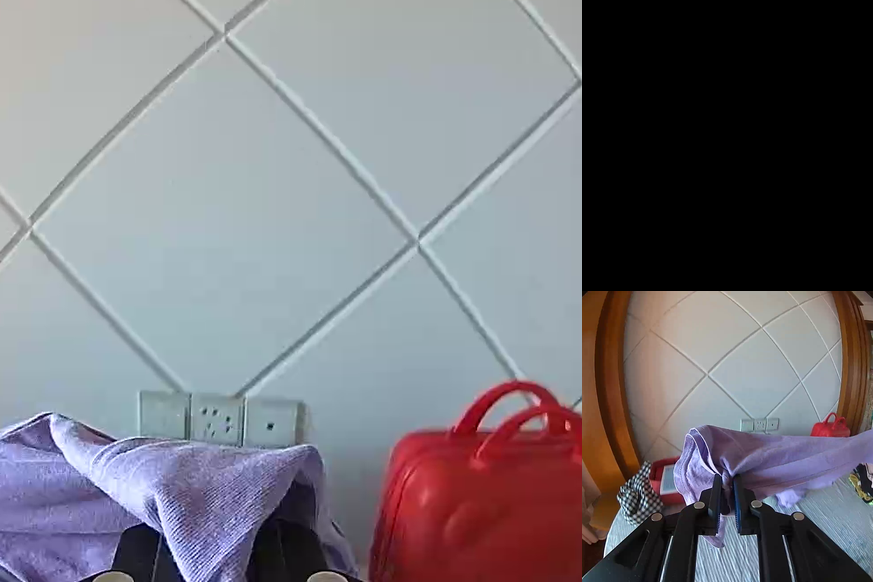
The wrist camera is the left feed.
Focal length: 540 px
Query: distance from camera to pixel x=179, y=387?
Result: 32.5 in
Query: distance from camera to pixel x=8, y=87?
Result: 28.7 in
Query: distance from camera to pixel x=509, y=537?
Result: 19.5 in
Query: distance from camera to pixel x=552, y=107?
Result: 30.8 in
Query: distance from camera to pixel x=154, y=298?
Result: 31.5 in
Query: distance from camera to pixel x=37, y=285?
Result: 30.9 in
